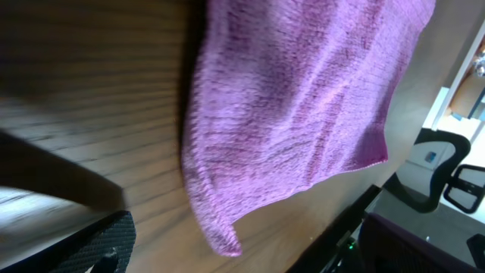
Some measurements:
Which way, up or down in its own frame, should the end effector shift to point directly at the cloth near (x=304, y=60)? up
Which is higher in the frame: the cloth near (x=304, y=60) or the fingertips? the cloth near (x=304, y=60)
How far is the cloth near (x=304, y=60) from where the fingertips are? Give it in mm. 91
